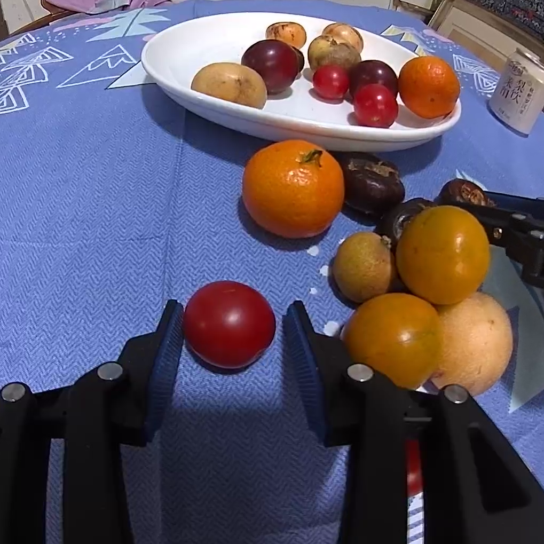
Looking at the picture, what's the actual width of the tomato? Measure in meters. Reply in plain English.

The real width of the tomato is roughly 0.031m.

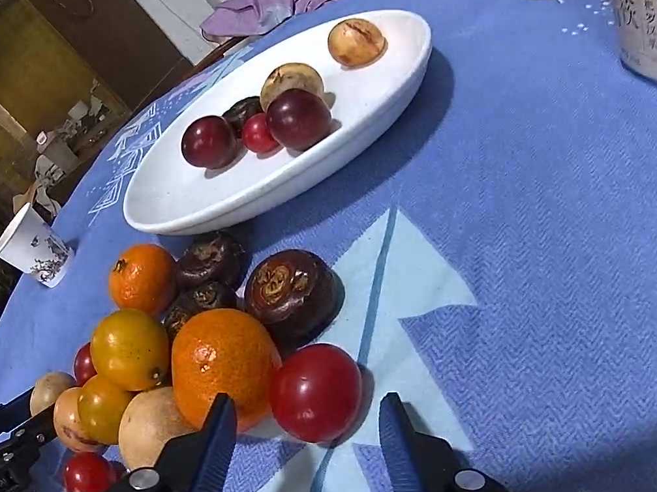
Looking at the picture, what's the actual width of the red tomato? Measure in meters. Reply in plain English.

The real width of the red tomato is roughly 0.032m.

